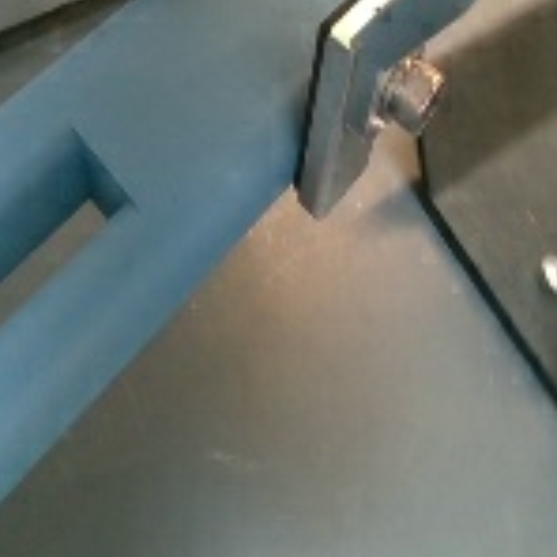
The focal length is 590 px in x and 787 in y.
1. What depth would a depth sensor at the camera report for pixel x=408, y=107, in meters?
Approximately 0.117m.
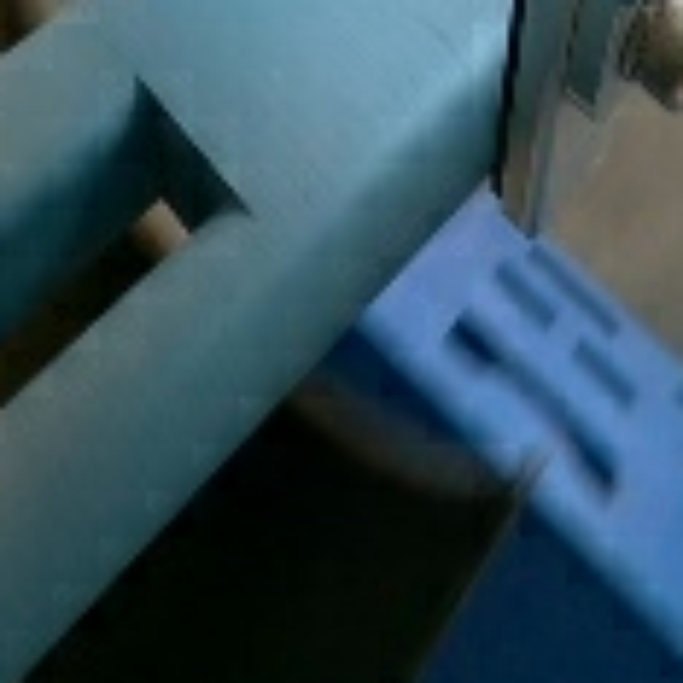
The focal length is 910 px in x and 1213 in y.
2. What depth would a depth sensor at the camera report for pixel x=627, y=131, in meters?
Approximately 0.530m.
